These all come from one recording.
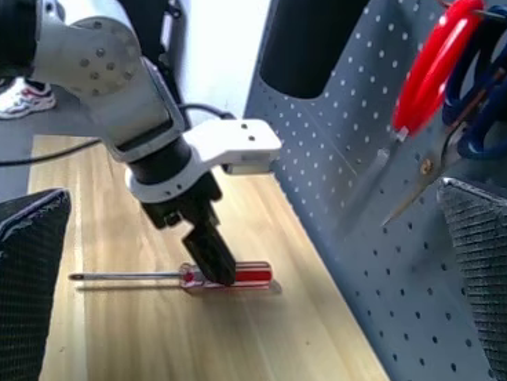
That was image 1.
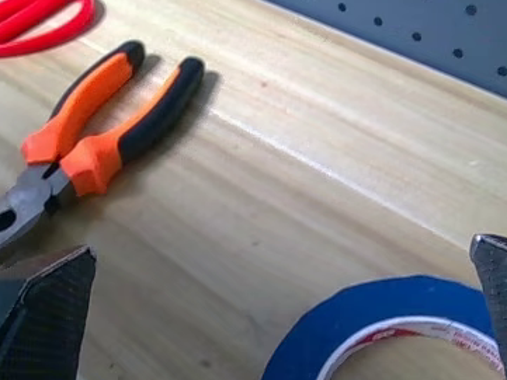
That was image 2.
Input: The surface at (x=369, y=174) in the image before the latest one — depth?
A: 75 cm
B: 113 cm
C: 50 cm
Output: C
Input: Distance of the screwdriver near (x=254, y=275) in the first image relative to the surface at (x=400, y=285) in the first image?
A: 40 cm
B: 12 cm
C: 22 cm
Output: B
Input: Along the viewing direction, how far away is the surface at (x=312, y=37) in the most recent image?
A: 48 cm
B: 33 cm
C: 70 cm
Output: B
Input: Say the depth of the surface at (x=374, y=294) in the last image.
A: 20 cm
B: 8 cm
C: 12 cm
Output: A
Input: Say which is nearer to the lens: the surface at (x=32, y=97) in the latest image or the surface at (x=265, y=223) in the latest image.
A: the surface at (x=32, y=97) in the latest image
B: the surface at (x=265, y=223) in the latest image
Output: B
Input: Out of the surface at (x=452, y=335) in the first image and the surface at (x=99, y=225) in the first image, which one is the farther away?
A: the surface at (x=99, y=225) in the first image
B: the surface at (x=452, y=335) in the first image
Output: A
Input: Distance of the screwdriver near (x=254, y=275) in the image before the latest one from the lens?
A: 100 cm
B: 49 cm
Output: B
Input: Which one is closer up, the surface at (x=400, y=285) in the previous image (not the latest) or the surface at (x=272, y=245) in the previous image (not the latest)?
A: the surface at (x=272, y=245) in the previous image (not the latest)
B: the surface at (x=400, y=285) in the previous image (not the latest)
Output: B
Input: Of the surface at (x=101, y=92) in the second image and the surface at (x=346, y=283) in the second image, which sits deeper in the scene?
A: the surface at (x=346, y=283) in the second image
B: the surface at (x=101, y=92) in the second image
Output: B
